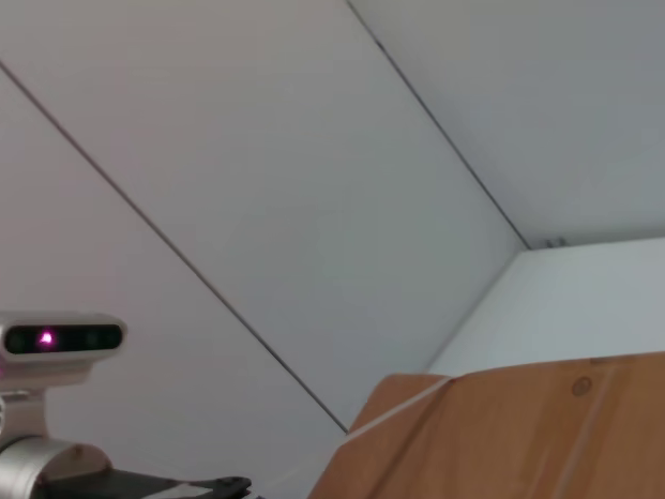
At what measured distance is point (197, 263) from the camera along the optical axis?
77.5cm

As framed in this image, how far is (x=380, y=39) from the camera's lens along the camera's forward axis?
89.5 cm

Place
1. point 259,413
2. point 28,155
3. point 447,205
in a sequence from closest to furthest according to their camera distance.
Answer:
point 28,155, point 259,413, point 447,205

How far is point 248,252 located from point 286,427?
0.227m

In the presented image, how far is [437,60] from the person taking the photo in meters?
0.852

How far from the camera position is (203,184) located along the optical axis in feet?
2.570

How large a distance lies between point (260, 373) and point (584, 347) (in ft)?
1.254

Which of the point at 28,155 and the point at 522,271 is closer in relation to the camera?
the point at 28,155

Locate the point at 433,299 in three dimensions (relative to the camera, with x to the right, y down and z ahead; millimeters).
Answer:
(146, 73, 941)

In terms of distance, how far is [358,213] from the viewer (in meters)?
0.885

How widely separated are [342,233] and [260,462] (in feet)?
1.009

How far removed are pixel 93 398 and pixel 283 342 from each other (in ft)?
0.756

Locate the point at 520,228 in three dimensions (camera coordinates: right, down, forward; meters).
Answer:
(0.289, -0.032, 0.995)

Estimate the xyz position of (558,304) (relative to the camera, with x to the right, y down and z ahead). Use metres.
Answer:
(0.290, 0.071, 0.834)

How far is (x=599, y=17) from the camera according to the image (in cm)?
64.3

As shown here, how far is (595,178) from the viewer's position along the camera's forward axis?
805mm

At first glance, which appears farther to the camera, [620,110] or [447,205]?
[447,205]

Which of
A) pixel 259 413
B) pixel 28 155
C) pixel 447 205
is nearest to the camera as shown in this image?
pixel 28 155

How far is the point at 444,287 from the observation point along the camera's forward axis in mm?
951

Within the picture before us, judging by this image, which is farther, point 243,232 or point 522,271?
point 522,271

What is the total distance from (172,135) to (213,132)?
5.0 cm

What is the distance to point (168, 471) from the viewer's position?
2.453 ft

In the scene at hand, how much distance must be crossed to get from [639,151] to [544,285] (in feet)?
0.782
